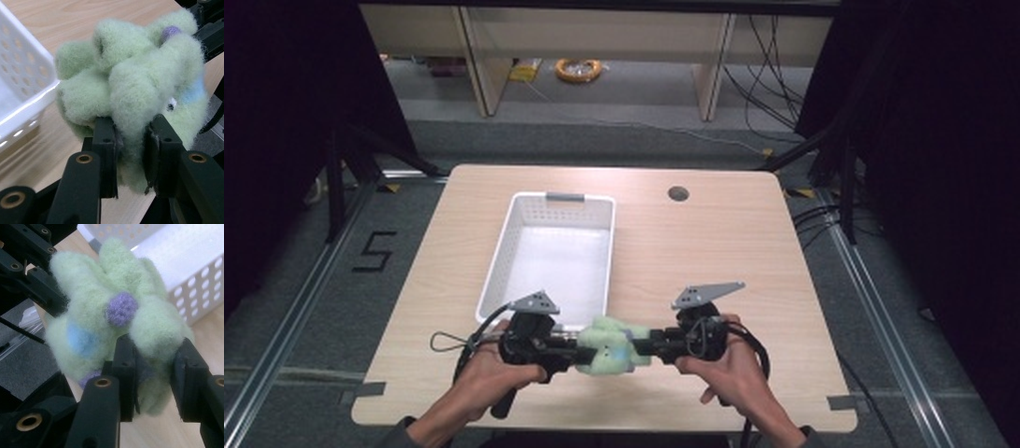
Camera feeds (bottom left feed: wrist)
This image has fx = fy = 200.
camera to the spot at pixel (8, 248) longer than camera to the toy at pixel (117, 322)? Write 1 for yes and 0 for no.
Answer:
1
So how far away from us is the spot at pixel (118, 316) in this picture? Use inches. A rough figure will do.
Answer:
About 3in
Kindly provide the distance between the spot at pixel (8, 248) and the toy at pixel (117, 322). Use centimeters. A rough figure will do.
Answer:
About 15cm
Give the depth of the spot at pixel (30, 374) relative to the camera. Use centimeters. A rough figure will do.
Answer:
About 123cm
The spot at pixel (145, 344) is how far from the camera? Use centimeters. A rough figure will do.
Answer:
About 8cm
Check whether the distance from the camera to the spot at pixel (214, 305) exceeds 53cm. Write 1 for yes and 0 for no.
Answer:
0
